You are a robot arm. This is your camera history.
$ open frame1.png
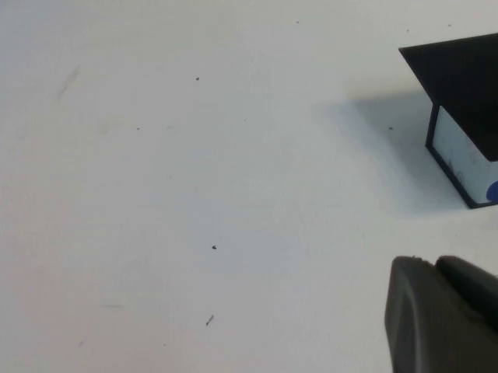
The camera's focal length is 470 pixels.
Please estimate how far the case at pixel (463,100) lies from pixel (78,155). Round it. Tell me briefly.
Roughly 31 cm in a straight line.
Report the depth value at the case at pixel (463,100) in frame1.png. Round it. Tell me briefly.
Roughly 31 cm from the viewpoint.
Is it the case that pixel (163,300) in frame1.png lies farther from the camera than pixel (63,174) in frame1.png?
No.
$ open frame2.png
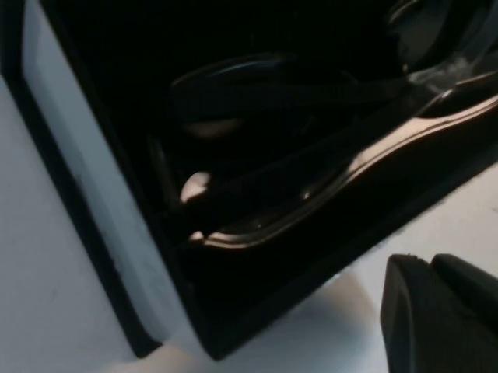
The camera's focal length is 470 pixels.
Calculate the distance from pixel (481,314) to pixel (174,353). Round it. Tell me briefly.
Just about 8 cm.
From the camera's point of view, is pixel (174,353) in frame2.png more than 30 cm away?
No.
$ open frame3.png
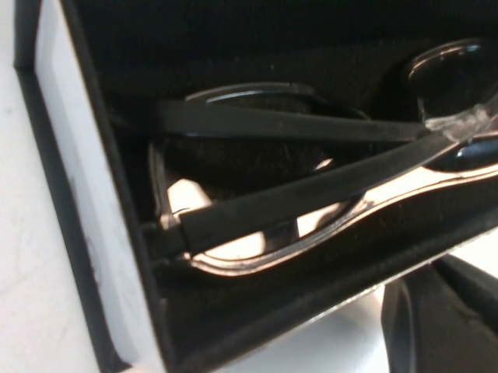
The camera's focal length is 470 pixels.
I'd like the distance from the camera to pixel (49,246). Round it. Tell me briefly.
Roughly 13 cm from the viewpoint.
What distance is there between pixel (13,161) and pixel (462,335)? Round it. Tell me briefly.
I'd say 12 cm.
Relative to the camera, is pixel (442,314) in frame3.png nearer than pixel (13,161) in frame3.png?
Yes.
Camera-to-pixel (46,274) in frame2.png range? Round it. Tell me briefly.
About 13 cm.
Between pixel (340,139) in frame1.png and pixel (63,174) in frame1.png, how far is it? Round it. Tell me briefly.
Best guess: 24 cm.
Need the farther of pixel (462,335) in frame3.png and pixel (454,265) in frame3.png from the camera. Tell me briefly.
Pixel (454,265) in frame3.png is further away.
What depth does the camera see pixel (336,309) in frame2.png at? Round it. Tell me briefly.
Estimated at 15 cm.
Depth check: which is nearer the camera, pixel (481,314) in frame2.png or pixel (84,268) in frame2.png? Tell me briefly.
Pixel (481,314) in frame2.png, it seems.
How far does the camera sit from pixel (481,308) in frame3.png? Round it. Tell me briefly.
9 cm or so.
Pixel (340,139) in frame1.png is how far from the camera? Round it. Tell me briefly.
About 39 cm from the camera.
